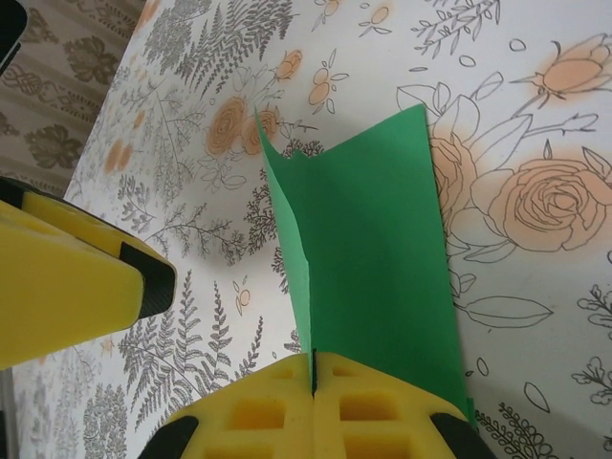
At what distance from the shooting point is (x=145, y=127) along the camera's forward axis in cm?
34.3

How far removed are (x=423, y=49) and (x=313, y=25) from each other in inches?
3.22

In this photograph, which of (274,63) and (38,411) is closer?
(274,63)

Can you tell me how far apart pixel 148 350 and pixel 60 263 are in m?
0.15

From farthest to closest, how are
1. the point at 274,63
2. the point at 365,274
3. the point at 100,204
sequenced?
1. the point at 100,204
2. the point at 274,63
3. the point at 365,274

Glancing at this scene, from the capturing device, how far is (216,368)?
0.566 ft

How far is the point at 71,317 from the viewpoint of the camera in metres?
0.09

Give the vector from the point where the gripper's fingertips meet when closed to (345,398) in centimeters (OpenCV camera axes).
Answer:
(0.6, -0.4, -2.4)

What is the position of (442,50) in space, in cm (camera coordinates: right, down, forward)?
(4.9, -6.5, 13.6)

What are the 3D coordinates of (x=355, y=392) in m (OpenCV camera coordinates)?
(0.009, 0.031, 0.070)

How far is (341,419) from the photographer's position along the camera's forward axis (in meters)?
0.07

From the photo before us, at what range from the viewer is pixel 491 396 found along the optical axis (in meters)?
0.09

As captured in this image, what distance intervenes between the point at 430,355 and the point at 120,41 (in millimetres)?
654

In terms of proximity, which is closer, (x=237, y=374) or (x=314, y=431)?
(x=314, y=431)

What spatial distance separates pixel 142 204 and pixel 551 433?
0.949 ft

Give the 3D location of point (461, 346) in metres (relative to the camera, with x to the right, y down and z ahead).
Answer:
(0.042, 0.032, 0.102)

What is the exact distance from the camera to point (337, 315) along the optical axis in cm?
12.4

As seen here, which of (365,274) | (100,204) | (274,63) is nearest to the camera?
(365,274)

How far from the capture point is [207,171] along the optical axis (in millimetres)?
234

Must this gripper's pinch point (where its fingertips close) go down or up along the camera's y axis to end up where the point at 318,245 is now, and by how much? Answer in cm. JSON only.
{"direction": "up", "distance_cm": 3.0}

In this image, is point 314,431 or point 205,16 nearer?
point 314,431

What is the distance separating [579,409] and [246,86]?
0.723 feet

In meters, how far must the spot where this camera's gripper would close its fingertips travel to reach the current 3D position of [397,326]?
0.03

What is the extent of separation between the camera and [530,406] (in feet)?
0.29

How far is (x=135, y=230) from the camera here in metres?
0.29

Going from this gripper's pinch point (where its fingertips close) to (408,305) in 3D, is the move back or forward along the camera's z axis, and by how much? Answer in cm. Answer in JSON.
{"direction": "forward", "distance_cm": 2.1}

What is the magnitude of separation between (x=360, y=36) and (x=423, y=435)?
16.4 centimetres
